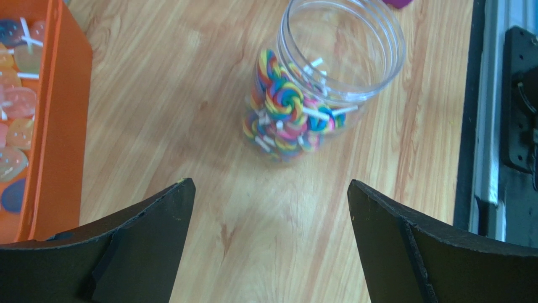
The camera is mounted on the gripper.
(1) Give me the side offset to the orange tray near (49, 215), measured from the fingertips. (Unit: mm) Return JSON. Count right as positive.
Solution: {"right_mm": -127}
